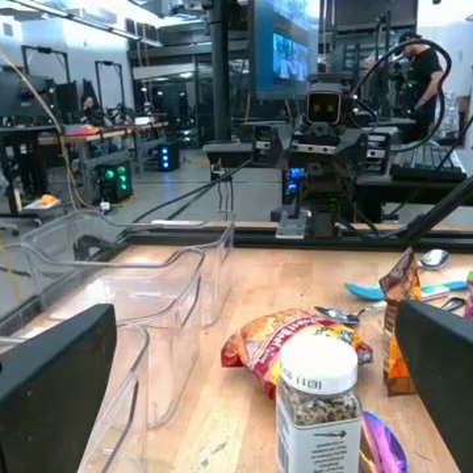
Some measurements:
In this photo, is the white-lidded jar on the left or the right side of the gripper? Right.
Does the packet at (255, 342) appear to the left of the jaws? No.
compared to the packet, is the white-lidded jar closer to or farther from the camera? Closer.
